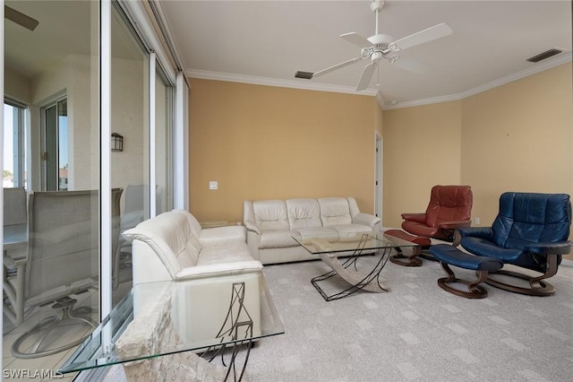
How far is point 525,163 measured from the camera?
13.1 feet

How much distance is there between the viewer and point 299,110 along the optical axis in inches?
177

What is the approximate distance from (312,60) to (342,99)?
4.34 ft

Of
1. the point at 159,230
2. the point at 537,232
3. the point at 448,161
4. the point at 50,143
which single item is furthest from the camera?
the point at 448,161

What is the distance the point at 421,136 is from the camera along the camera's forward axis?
5.44m

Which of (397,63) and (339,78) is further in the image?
(339,78)

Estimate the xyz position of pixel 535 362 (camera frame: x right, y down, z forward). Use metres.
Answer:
(1.60, 1.10, 1.60)

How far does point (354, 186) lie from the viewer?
486cm

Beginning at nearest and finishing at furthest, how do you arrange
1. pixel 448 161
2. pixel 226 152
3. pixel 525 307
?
1. pixel 525 307
2. pixel 226 152
3. pixel 448 161

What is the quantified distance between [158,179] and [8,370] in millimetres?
2117

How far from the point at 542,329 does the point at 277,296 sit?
218 centimetres

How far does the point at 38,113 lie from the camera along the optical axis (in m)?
1.21

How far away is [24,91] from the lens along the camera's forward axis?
1112 mm

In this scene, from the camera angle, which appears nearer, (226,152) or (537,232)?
(537,232)

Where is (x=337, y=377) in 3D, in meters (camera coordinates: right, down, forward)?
(0.31, 1.11, 1.48)

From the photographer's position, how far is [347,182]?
4.82m

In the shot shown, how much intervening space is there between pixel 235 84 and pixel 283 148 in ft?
4.35

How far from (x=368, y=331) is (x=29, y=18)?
276 centimetres

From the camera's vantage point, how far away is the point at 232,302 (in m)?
1.47

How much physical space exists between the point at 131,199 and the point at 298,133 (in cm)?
299

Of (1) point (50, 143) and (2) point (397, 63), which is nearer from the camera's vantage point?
(1) point (50, 143)

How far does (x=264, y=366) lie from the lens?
1.57m

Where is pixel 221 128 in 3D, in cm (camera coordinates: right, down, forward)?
(-108, -103, 413)
